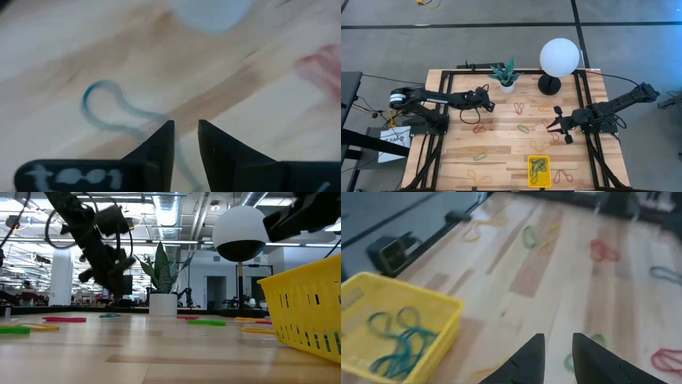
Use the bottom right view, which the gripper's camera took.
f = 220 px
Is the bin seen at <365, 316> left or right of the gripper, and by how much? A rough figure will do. Left by 24 cm
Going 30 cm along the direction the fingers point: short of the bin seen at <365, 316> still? Nope
